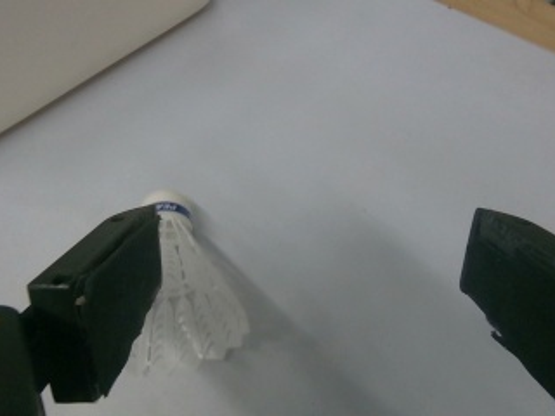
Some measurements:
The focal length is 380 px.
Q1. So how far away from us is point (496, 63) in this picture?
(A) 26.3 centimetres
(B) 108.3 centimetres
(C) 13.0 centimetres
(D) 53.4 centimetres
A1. A

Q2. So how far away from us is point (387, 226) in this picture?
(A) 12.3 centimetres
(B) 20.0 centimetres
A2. B

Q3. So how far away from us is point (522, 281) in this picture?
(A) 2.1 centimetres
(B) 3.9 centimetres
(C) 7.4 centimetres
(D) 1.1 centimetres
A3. C

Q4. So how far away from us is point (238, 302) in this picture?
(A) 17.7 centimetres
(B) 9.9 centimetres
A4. A

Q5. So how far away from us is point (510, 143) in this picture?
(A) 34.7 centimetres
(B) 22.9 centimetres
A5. B

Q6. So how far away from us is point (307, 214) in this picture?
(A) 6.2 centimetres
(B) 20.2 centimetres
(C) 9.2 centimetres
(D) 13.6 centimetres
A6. B

